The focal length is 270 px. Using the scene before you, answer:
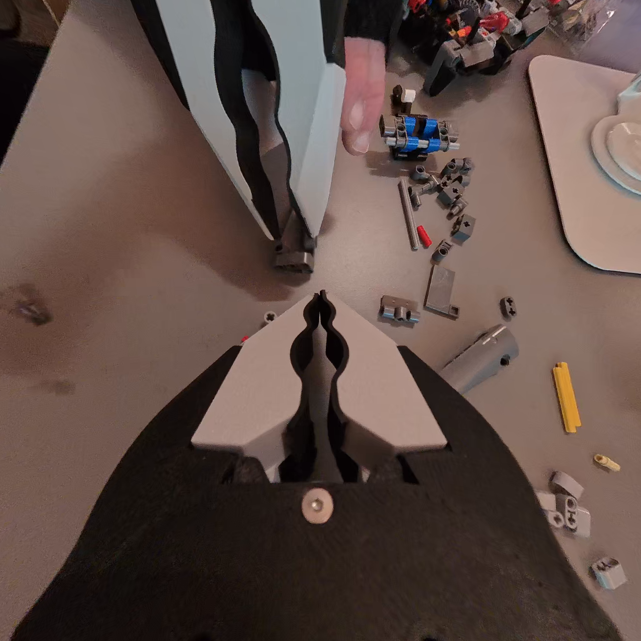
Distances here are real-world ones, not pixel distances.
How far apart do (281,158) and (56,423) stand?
0.669 ft

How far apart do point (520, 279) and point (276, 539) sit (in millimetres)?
223

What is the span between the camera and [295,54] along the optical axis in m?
0.093

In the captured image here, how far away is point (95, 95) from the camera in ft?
0.598

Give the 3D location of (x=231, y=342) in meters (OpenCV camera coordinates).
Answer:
(-0.051, 0.013, 0.154)

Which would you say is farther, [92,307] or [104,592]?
[92,307]

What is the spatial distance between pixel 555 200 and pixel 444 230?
109mm

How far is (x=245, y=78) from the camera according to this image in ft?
0.413

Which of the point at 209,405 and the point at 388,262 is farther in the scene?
the point at 388,262

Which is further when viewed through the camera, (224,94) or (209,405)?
(224,94)

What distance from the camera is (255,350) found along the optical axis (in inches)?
3.64

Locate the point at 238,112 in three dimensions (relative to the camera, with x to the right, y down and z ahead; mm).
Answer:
(-36, -91, 117)

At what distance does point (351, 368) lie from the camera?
8.6cm

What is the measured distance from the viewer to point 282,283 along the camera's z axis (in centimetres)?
16.8

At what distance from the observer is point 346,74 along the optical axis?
4.27 inches

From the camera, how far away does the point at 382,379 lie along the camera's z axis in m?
0.081

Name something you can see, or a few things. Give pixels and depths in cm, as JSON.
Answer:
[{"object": "partly built model", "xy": [468, 52], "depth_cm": 20.2}, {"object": "beam", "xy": [294, 258], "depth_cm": 15.7}, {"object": "yellow axle", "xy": [566, 399], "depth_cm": 17.0}, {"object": "grey panel", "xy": [482, 361], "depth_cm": 15.9}]

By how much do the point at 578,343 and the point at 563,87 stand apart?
0.810 feet
